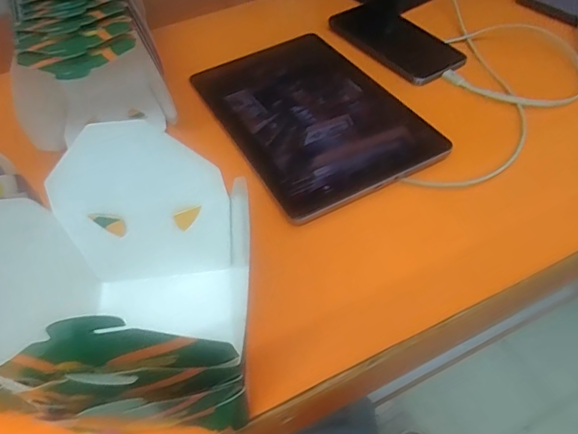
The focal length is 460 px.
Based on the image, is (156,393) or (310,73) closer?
(156,393)

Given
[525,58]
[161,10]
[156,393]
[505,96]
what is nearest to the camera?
[156,393]

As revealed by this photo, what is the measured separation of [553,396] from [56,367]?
1.205 metres

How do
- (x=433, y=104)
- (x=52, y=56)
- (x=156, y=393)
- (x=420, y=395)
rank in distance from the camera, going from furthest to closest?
(x=420, y=395) → (x=433, y=104) → (x=52, y=56) → (x=156, y=393)

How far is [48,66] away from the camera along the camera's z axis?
1.166 feet

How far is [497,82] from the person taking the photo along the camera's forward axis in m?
0.484

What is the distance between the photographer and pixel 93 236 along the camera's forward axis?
0.274m

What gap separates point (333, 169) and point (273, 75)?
157mm

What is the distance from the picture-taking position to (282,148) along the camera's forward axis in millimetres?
427

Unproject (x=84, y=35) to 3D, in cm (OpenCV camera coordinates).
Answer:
(-17.0, -15.0, 37.6)

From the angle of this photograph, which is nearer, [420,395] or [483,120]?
[483,120]

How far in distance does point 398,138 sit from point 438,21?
24.9 cm

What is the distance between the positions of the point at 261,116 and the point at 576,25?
0.380 m

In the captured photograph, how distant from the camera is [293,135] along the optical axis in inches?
17.22

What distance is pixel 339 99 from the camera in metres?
0.469

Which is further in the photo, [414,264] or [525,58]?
[414,264]

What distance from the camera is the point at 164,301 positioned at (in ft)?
1.026

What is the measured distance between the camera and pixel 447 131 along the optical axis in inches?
23.33

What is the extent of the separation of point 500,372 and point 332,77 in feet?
3.069

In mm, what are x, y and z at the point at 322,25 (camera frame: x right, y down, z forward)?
(41, -239, 573)

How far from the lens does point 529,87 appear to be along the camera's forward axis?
0.530 metres

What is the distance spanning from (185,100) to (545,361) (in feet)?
3.397

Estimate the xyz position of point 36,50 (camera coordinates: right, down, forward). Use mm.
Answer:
(-204, -134, 365)
